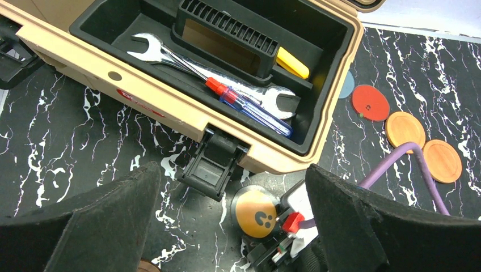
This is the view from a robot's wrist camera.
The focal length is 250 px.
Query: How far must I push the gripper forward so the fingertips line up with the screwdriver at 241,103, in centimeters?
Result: 13.7 centimeters more.
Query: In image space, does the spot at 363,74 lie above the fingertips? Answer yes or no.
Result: Yes.
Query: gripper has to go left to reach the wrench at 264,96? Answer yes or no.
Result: no
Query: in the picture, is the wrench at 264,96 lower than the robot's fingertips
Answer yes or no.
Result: No.
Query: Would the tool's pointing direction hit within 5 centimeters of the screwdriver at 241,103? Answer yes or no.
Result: no
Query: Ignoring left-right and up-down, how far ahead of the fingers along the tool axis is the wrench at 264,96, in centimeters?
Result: 16.0 centimeters from the fingertips.
